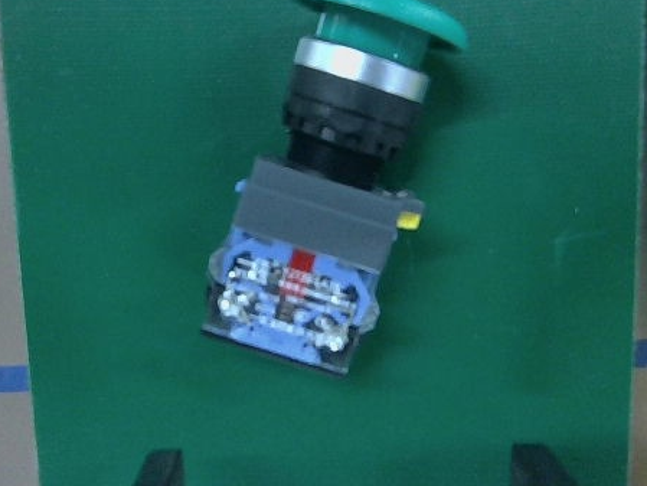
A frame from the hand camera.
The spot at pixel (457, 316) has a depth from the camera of 162 millimetres.
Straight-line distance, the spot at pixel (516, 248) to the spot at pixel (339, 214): 51 millimetres.
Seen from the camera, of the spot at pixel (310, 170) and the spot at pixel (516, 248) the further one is the spot at pixel (516, 248).
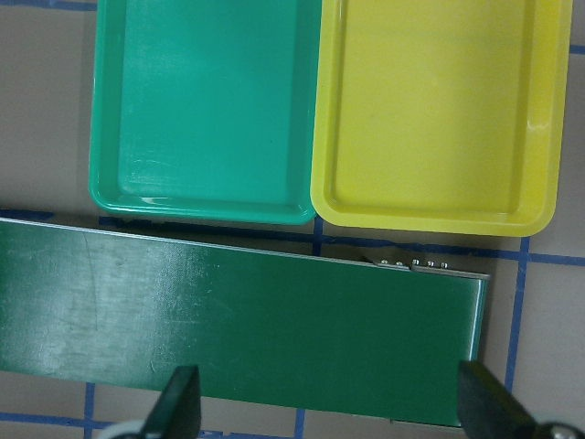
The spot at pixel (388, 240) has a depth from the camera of 486 millimetres.
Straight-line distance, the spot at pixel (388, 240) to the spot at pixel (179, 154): 257 millimetres.
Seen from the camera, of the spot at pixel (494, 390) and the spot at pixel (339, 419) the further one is the spot at pixel (339, 419).
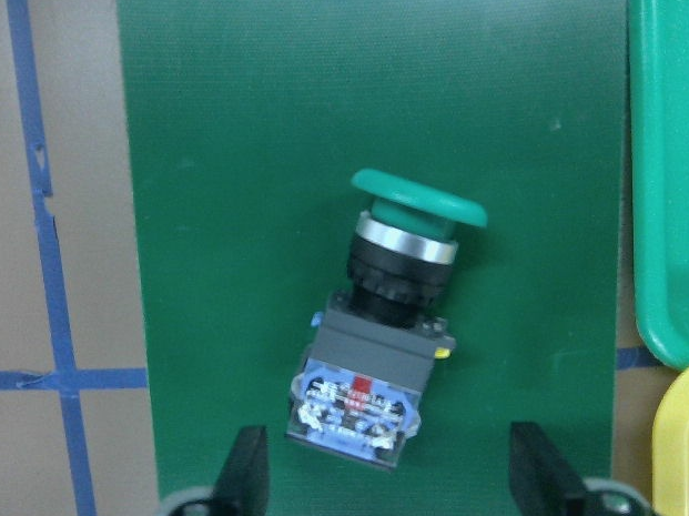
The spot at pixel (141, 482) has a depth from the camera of 254 millimetres.
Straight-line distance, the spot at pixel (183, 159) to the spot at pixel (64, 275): 124 millimetres.
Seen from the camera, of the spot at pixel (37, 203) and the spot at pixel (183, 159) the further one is the spot at pixel (37, 203).
